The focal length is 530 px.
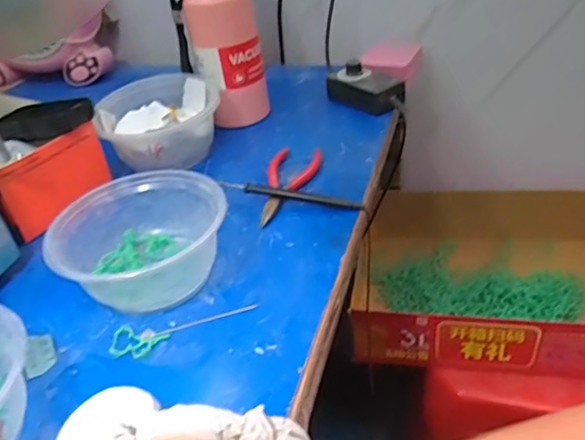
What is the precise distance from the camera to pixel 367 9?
0.788m

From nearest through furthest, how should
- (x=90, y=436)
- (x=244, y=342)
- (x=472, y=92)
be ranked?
(x=90, y=436) < (x=244, y=342) < (x=472, y=92)

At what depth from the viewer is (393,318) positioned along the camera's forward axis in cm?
63.8

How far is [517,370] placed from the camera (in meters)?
0.635

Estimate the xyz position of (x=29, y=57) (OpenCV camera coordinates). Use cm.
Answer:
(-40.0, -24.7, 81.7)

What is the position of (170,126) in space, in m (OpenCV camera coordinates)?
(-0.120, -0.092, 0.526)

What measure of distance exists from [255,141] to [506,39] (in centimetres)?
43.9

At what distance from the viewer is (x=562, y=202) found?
2.582ft

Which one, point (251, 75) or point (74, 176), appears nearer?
point (74, 176)

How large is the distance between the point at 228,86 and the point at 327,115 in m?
0.129

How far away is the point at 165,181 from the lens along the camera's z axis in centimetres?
45.9

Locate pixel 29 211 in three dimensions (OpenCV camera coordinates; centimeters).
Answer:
(-24.4, -0.8, 49.9)

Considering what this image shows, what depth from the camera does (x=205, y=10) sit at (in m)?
0.586

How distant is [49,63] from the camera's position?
0.812 meters

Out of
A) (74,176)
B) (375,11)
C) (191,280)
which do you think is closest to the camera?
(191,280)

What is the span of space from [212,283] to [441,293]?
417 millimetres

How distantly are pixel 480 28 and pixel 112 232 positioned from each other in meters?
0.641

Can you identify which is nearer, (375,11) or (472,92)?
(375,11)

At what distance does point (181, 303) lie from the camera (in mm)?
416

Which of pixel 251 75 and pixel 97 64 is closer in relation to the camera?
pixel 251 75

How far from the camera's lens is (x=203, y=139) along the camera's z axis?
1.932 ft

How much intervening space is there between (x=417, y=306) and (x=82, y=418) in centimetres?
52.0
